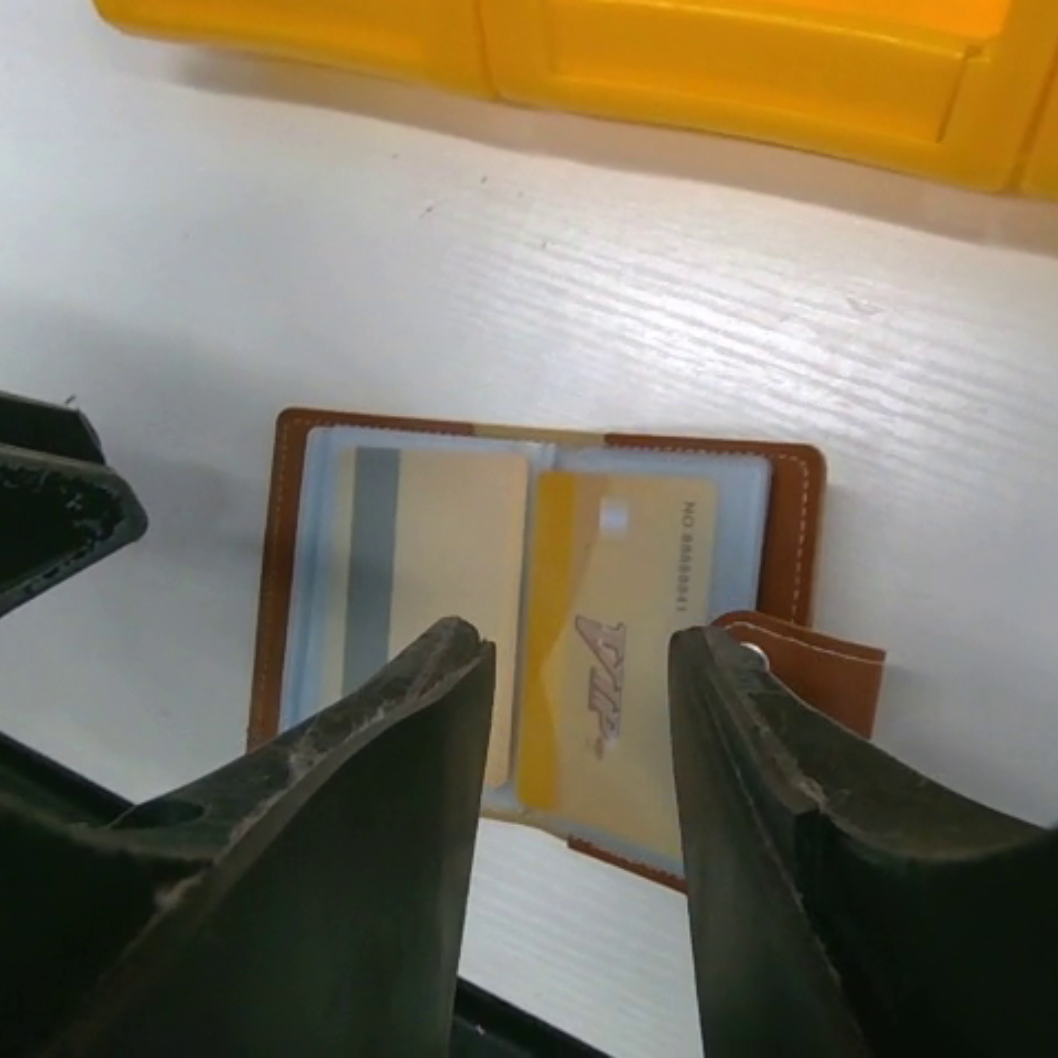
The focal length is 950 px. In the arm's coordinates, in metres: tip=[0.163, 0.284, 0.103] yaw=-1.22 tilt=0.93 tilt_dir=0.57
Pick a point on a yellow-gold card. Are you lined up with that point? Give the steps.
Yellow-gold card: pixel (622, 523)
Where the gripper would land if lowered straight down: (690, 605)
Error right in the image ≈ -0.014 m
Error up in the image ≈ 0.020 m
Image right, in the arm's axes = (cos(yaw), sin(yaw)) = (cos(-1.22), sin(-1.22)) = (0.344, -0.939)
Image up, in the arm's axes = (-sin(yaw), cos(yaw)) = (0.939, 0.344)
Move = error right × image right + error up × image up = -0.014 × (0.344, -0.939) + 0.020 × (0.939, 0.344) = (0.014, 0.020) m
New position = tip + move = (0.163, 0.284) + (0.014, 0.020) = (0.177, 0.304) m
Distance to move = √(0.014² + 0.020²) = 0.024 m
Lined up (within 0.02 m)? 0.024 ≥ 0.02, so no
